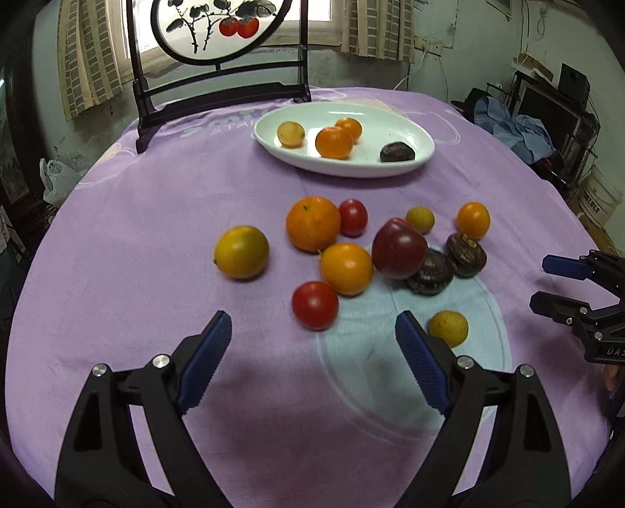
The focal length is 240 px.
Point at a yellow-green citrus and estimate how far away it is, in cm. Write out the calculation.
Pixel: (241, 252)
Opposite edges: (213, 253), (269, 253)
Size in the image = 269 - 213 = 56 px
Actual size ≈ 4.0 cm
Depth = focal length * actual size / size in the image = 240 * 4.0 / 56 = 17.1 cm
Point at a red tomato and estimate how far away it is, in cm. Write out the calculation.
Pixel: (314, 305)
Opposite edges: (315, 281), (315, 330)
Size in the image = 330 - 281 = 49 px
Actual size ≈ 3.1 cm
Depth = focal length * actual size / size in the image = 240 * 3.1 / 49 = 15.2 cm
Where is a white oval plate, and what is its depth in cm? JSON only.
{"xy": [390, 125], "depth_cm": 35.7}
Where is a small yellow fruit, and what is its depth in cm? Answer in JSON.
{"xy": [449, 328], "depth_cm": 12.8}
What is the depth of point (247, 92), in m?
0.398
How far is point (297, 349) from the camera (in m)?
0.141
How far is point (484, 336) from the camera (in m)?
0.140
